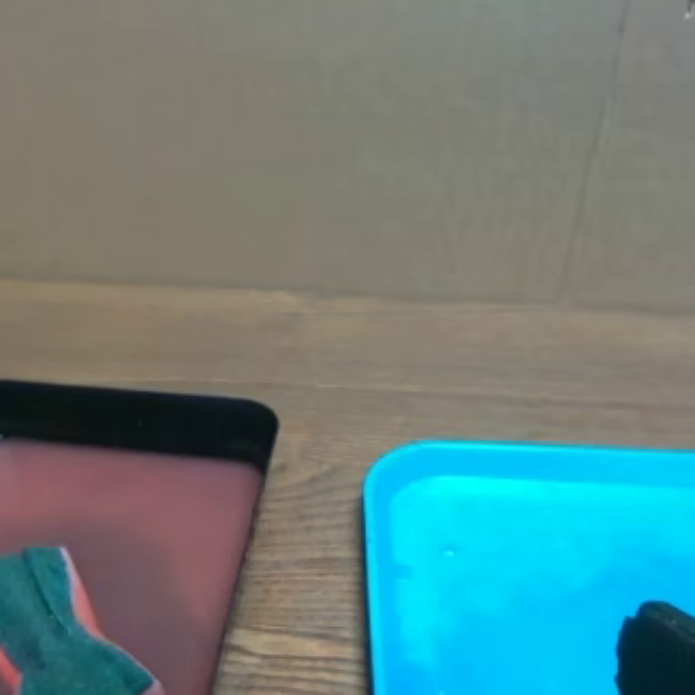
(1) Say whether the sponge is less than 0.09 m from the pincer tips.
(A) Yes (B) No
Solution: (B)
